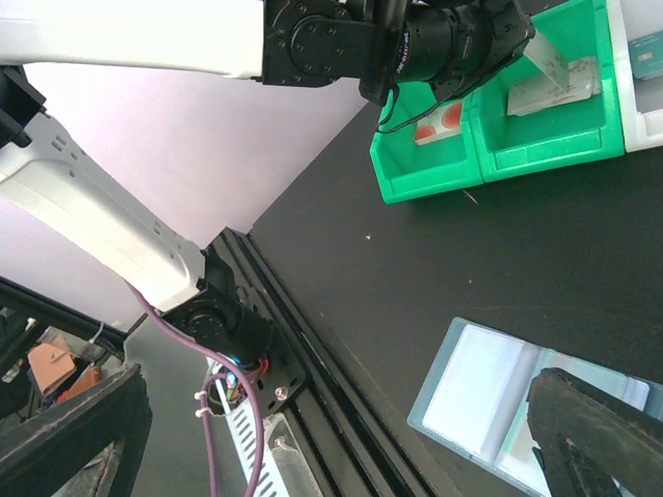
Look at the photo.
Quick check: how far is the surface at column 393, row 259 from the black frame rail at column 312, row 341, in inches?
5.4 inches
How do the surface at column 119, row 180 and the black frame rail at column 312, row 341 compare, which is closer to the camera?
The black frame rail at column 312, row 341
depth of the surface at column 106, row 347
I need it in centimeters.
73.4 centimeters
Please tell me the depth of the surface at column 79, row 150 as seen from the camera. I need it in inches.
13.0 inches
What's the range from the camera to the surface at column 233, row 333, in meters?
0.447 meters
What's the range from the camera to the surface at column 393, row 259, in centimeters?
47.5 centimeters
